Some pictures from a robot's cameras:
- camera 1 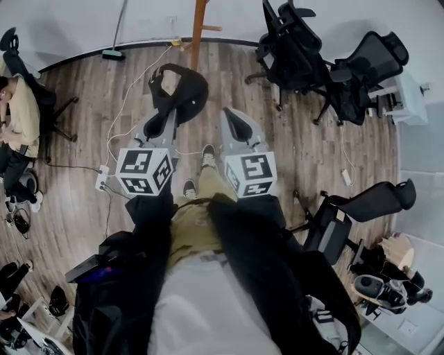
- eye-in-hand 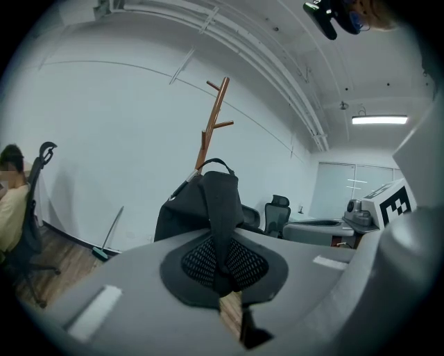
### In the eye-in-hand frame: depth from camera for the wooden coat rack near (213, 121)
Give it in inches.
16.7 in

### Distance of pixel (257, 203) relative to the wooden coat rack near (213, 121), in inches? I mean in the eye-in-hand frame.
59.8 in

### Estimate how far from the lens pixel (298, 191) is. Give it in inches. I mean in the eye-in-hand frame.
97.4 in

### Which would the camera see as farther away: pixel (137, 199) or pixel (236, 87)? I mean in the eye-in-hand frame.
Pixel (236, 87)

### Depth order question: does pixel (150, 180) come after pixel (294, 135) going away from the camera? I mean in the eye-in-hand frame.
No

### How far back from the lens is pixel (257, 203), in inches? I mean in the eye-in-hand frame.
64.8 in

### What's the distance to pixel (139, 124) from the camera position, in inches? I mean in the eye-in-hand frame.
30.5 in

